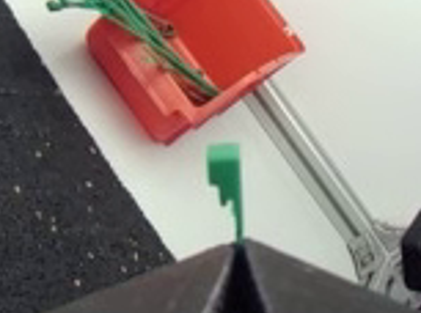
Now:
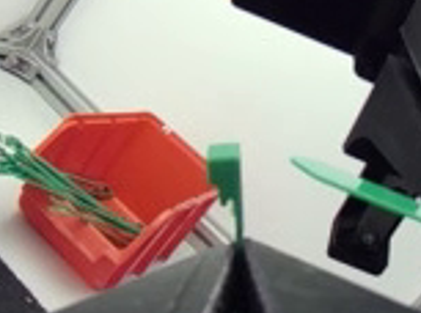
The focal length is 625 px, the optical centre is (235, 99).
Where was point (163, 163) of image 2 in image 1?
[241, 14]
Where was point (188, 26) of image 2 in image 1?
out of view
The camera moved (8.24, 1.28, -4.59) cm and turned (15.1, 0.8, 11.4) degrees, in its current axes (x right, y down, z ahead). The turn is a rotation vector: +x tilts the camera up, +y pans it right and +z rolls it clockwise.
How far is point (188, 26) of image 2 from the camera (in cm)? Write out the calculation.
Same point in image 1: out of view, so can't triangulate
Depth by eye ≈ 90.2 cm
